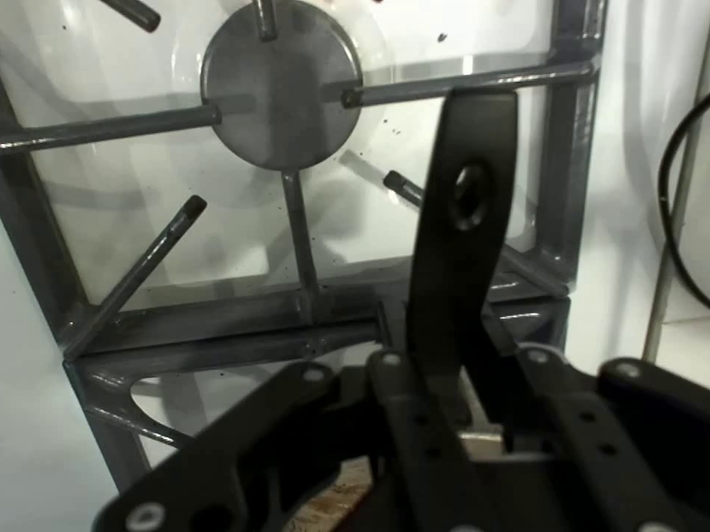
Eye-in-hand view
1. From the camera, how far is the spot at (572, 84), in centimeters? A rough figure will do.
23
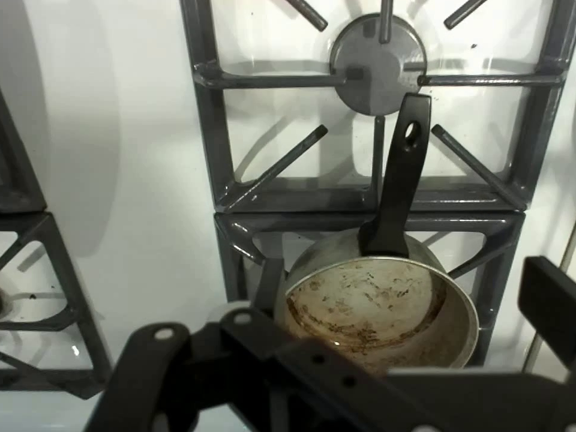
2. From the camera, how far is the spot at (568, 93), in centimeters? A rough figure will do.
31
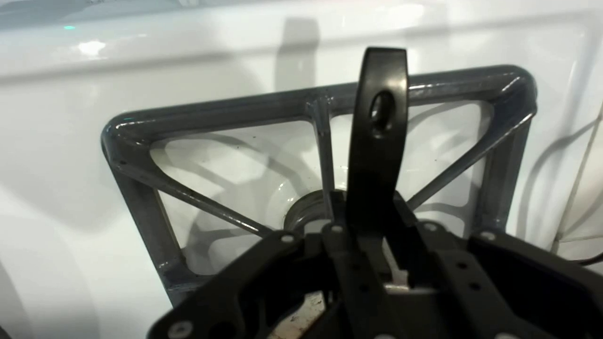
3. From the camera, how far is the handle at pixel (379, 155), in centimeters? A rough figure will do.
13
